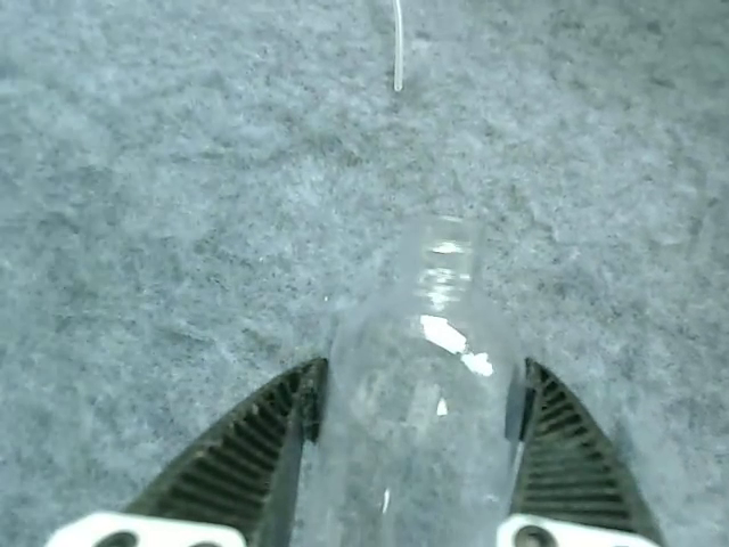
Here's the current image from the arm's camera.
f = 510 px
Operator: does the spot at column 630, row 284 exceed 40 centimetres in distance from the camera
Robot: no
Operator: Is the spot at column 105, row 250 more in the foreground than the spot at column 396, row 429?
Robot: no
Operator: Is it the spot at column 687, row 361 or the spot at column 335, row 37 that's farther from the camera?
Robot: the spot at column 335, row 37
Operator: Taking depth into account, what's the distance between the spot at column 195, row 266 and the spot at column 105, row 250? No need to be exact. Spell it out.
Robot: three centimetres
Operator: Tell me how far into the scene the spot at column 195, row 266 sits, measured from the camera. No need to be exact. Spell it out.
Robot: sixteen centimetres
Operator: dist the spot at column 687, row 361 to the spot at column 396, row 429? No need to be exact. Spell it out.
Robot: nine centimetres
Operator: Distance between the spot at column 335, row 37 and the spot at column 630, row 284 please
No need to be exact. Spell it out.
Robot: fourteen centimetres
